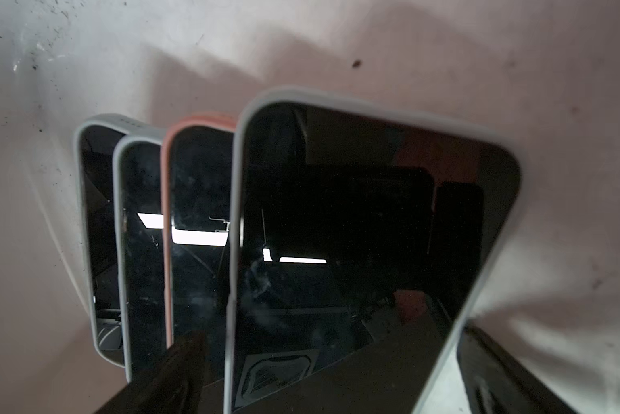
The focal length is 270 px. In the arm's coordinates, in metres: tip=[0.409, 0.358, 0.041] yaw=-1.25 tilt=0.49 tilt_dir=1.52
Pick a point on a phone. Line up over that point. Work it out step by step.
Phone: at (356, 240)
Where the gripper would land: (330, 350)
Error right in the image: about 0.007 m
Error up in the image: about 0.039 m
Image right, in the arm's axes = (cos(yaw), sin(yaw)) = (cos(-1.25), sin(-1.25)) = (0.315, -0.949)
Image up, in the arm's axes = (-sin(yaw), cos(yaw)) = (0.949, 0.315)
Move = error right * image right + error up * image up = 0.007 * (0.315, -0.949) + 0.039 * (0.949, 0.315) = (0.039, 0.006) m
Target = tip + move = (0.409, 0.358) + (0.039, 0.006) = (0.448, 0.364) m
Length of the move = sqrt(0.039^2 + 0.006^2) = 0.039 m
Lined up before the move (within 0.02 m)? 0.039 >= 0.02, so no
